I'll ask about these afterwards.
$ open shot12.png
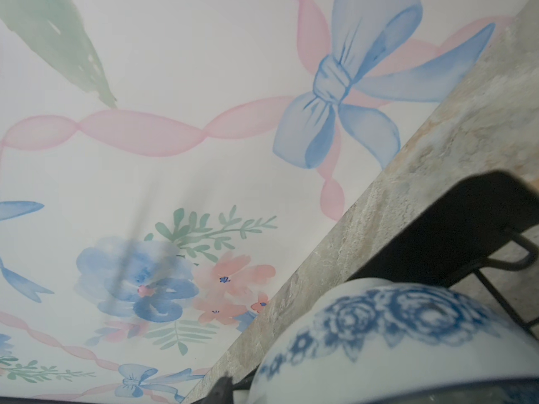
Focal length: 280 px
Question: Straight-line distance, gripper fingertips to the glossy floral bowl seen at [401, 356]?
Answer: 0.046 m.

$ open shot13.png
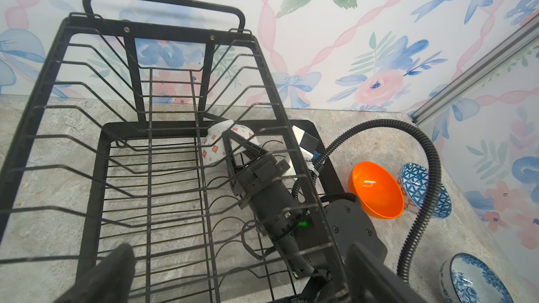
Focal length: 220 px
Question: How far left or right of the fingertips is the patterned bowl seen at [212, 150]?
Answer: Left: 0.040 m.

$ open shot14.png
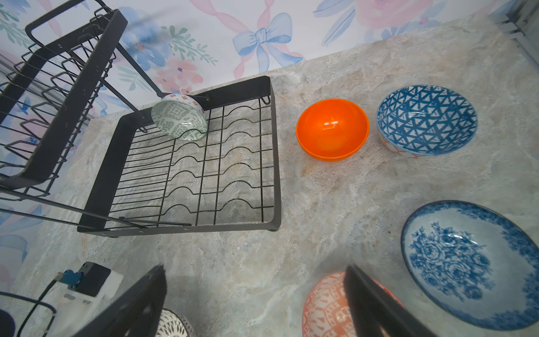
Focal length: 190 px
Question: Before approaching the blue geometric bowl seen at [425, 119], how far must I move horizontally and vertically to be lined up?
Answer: Right: 0.285 m / up: 0.016 m.

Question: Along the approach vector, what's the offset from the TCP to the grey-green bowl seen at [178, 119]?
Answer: 0.383 m.

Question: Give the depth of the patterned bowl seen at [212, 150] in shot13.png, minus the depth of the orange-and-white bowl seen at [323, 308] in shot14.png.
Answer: 0.088 m.

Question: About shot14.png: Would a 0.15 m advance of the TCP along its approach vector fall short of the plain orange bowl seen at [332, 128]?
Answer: Yes.

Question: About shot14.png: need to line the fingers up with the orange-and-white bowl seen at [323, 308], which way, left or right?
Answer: Right.

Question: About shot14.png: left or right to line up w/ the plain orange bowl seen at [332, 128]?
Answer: Right.

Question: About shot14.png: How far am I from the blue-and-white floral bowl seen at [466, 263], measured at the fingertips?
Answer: 0.301 m.

